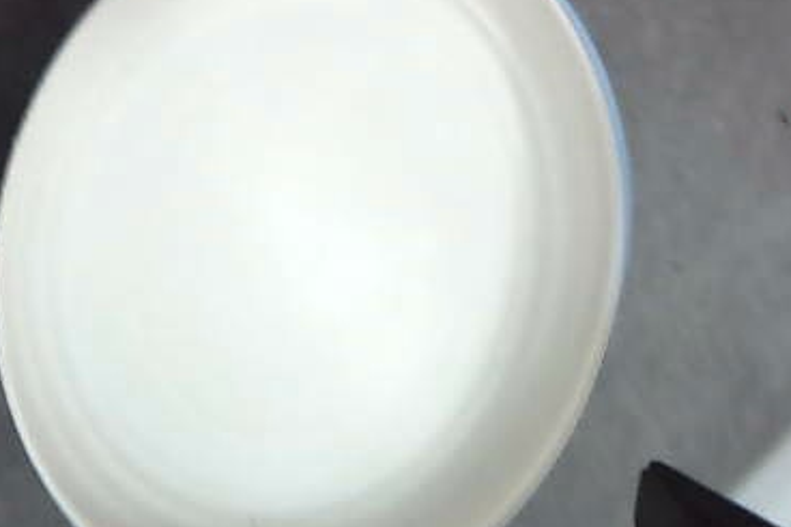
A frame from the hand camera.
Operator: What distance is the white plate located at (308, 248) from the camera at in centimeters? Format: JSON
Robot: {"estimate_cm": 29}
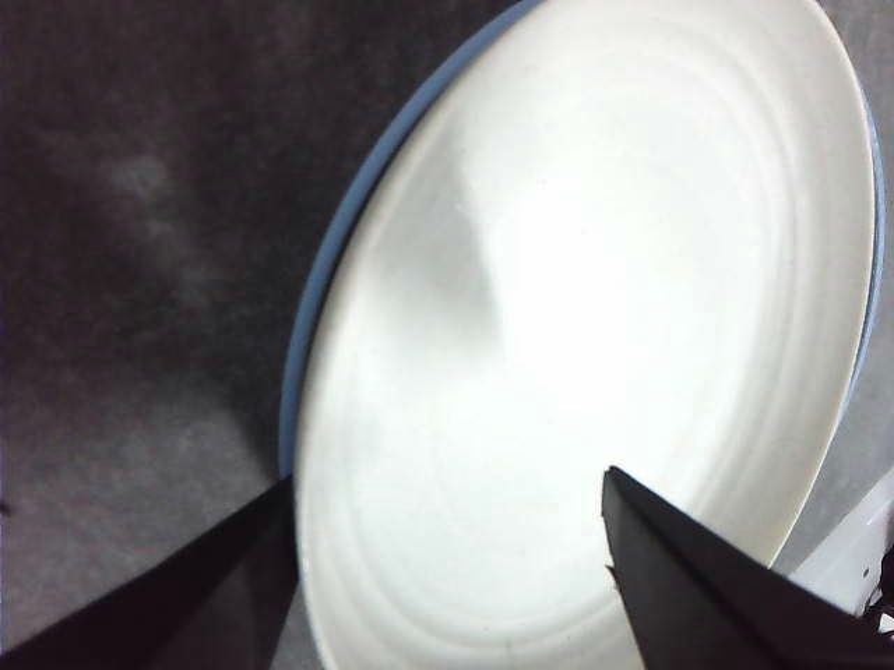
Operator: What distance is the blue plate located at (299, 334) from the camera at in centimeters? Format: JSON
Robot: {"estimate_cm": 14}
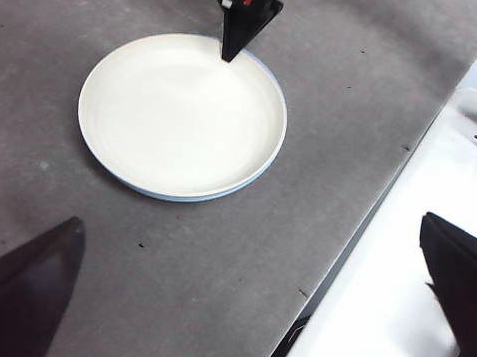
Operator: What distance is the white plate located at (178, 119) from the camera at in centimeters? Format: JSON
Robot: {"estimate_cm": 51}
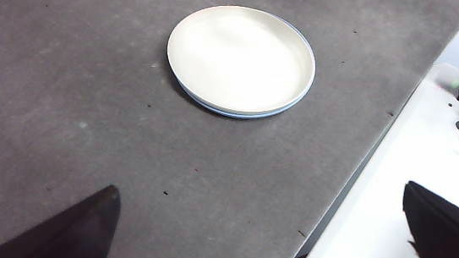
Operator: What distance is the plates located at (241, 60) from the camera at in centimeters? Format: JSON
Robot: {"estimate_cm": 55}
